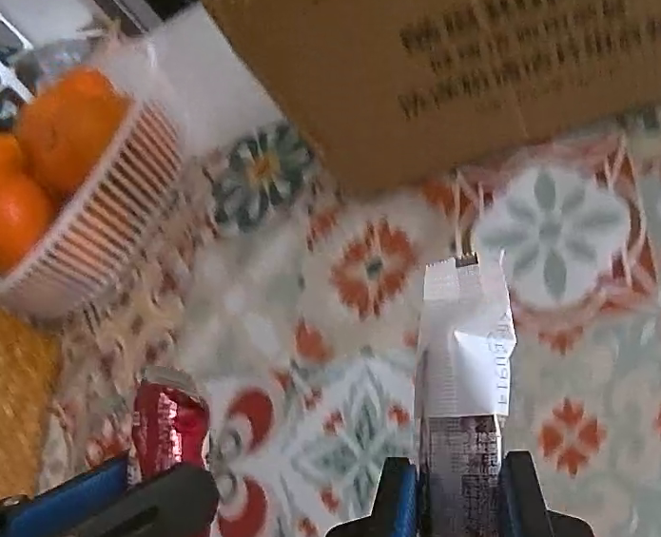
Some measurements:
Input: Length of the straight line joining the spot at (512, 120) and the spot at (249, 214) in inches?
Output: 7.2 inches
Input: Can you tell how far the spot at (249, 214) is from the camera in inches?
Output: 15.2 inches
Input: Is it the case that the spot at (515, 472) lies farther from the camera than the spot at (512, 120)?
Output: No
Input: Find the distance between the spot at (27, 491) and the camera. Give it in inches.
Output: 14.6 inches
